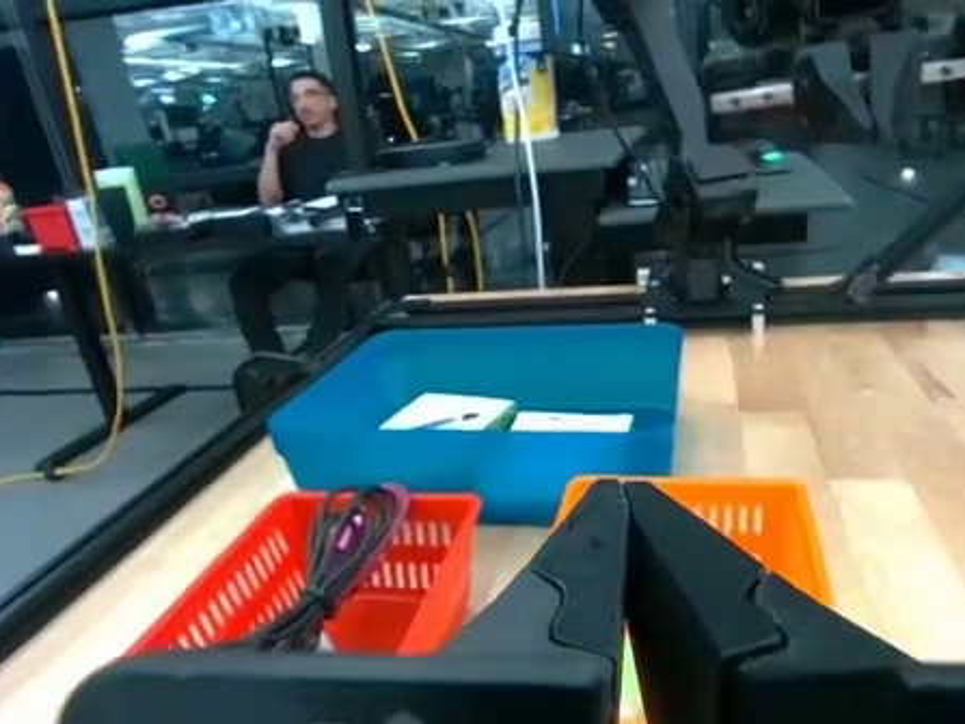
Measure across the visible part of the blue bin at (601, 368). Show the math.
Real size ≈ 28.3 cm
Opposite edges: (271, 431), (674, 422)
Apparent size = √((674 - 271)² + (431 - 422)²) = 403 px
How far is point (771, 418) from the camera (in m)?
0.523
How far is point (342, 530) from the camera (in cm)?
32.6
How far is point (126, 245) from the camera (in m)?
2.140
